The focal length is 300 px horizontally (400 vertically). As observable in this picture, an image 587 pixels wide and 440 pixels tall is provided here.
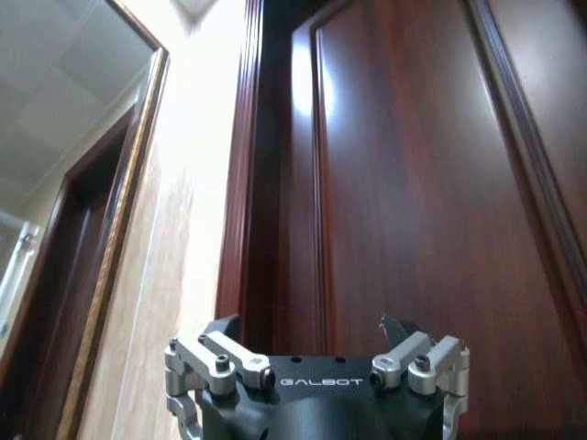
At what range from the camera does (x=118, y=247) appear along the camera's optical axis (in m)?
0.878

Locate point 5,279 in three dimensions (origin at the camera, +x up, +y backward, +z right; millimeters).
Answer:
(-256, -1793, -1771)

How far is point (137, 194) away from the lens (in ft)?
3.217

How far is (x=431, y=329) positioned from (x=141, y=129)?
1005 millimetres

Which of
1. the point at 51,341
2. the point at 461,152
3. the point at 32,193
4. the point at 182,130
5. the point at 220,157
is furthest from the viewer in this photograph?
the point at 32,193

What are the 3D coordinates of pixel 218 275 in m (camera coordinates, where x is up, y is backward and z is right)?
(-0.089, -0.679, -0.178)

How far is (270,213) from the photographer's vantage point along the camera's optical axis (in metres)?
0.782

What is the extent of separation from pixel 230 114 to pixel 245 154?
0.206 metres

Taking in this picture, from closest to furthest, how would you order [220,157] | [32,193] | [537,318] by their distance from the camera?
1. [537,318]
2. [220,157]
3. [32,193]

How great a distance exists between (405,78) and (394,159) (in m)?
0.167

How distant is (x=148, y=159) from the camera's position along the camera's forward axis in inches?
41.49

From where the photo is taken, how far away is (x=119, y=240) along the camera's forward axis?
0.883 m

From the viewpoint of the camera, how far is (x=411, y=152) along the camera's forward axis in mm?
634

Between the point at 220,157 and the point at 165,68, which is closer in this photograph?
the point at 220,157

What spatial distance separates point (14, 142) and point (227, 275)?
2.071 m

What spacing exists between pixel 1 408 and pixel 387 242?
1.791 metres

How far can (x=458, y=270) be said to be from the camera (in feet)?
1.665

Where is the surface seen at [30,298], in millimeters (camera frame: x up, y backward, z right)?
(-290, -1509, -1362)

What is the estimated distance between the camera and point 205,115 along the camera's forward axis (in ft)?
3.365

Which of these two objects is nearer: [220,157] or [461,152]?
[461,152]

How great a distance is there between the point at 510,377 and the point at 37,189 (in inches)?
111.16

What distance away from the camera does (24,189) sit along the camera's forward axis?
84.53 inches
